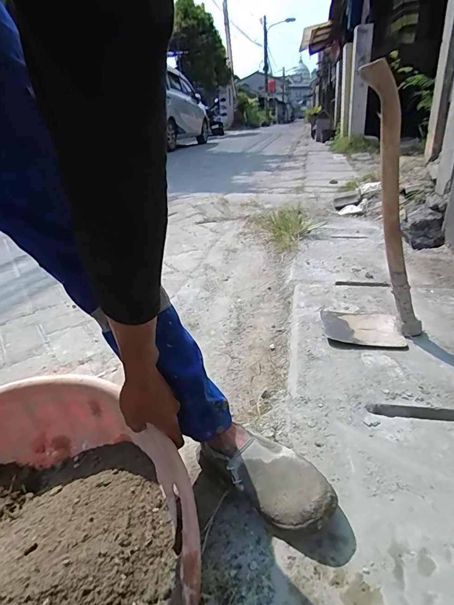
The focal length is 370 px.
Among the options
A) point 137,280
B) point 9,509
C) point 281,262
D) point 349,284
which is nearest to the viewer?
point 137,280

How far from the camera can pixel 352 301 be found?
1.14 meters

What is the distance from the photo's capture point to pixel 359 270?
139.8 centimetres

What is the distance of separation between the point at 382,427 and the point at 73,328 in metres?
0.92

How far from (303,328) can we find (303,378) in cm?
22.1

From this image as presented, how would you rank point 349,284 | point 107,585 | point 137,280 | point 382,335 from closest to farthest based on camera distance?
1. point 137,280
2. point 107,585
3. point 382,335
4. point 349,284

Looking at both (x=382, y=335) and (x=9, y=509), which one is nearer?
(x=9, y=509)

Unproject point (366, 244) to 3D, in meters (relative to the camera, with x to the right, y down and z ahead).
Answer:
(0.660, -0.272, 1.699)

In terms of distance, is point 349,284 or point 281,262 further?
point 281,262

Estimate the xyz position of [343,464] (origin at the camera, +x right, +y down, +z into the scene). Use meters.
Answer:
(0.197, 0.272, 0.599)

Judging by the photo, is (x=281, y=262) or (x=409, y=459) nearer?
(x=409, y=459)

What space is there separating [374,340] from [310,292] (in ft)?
1.07

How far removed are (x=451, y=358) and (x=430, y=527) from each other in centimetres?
47.7

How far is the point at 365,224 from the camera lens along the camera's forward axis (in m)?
2.08

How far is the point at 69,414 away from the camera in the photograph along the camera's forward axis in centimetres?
65.0

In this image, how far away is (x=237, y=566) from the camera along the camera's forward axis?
494mm

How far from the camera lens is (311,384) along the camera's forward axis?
788 millimetres

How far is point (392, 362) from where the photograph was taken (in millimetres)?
840

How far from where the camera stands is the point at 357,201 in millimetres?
2385

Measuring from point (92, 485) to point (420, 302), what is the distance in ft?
3.27

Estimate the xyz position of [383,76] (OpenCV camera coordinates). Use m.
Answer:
(0.305, -0.437, 0.703)

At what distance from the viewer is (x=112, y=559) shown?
479 mm

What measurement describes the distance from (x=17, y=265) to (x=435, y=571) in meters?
1.93
